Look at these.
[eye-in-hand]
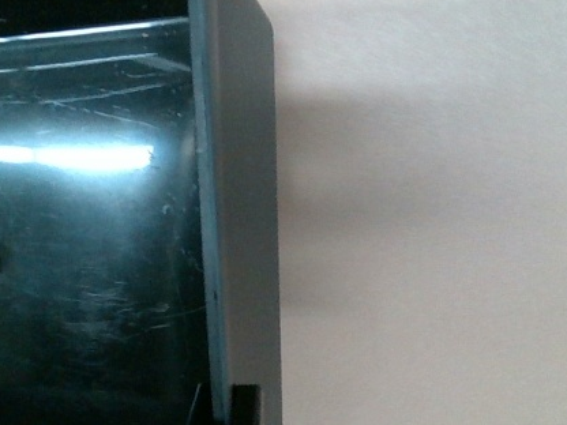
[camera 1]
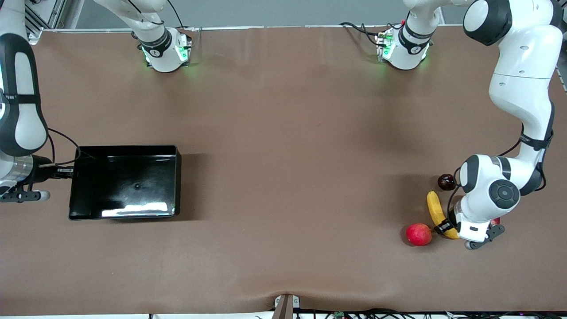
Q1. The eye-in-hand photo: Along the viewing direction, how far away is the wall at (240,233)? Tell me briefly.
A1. The wall at (240,233) sits 0.153 meters from the camera.

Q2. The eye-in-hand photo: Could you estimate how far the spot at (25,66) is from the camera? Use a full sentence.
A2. The distance from the camera to the spot at (25,66) is 0.244 meters.

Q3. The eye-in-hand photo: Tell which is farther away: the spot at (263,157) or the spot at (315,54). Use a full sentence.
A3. Depth comparison of the spot at (263,157) and the spot at (315,54): the farther is the spot at (315,54).

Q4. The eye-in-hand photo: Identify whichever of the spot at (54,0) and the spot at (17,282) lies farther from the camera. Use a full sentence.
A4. Seen from the camera, of the spot at (54,0) and the spot at (17,282) the further one is the spot at (17,282).

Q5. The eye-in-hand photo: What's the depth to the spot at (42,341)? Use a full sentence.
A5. The distance from the camera to the spot at (42,341) is 0.271 meters.

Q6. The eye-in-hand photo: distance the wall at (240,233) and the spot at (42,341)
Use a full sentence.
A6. The wall at (240,233) and the spot at (42,341) sit about 0.175 meters from each other.

